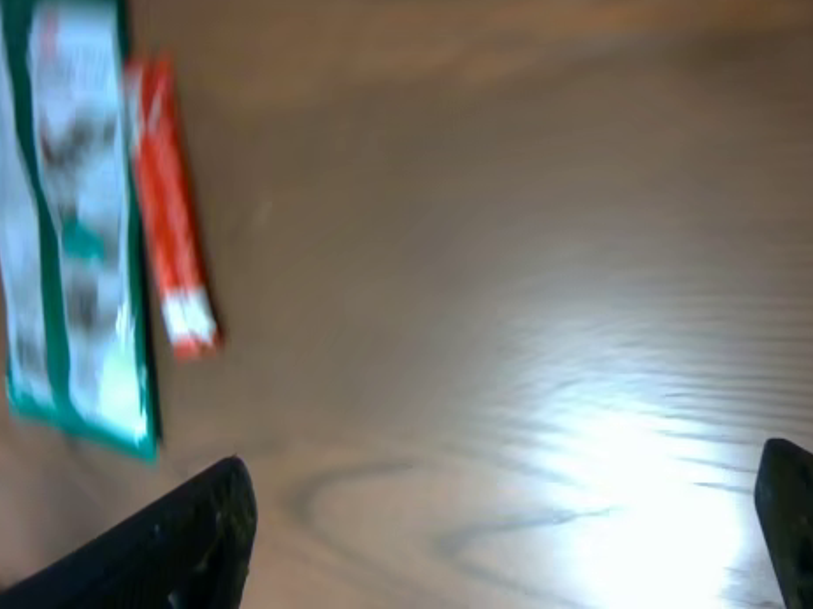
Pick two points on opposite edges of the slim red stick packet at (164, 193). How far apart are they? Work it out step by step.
Physical size ≈ 16.3 cm
Opposite edges: (141, 61), (194, 356)
Size in pixels = √((194 − 141)² + (356 − 61)²) = 300 px
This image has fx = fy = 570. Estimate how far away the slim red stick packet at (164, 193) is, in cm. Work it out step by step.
Depth = focal length × physical size ÷ size in pixels = 570 × 16.3 ÷ 300 = 31.0 cm
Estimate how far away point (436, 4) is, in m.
0.228
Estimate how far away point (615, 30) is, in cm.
20.3
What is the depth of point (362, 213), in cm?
26.4
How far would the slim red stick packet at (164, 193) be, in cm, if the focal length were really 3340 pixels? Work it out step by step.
Depth = focal length × physical size ÷ size in pixels = 3340 × 16.3 ÷ 300 = 181.5 cm
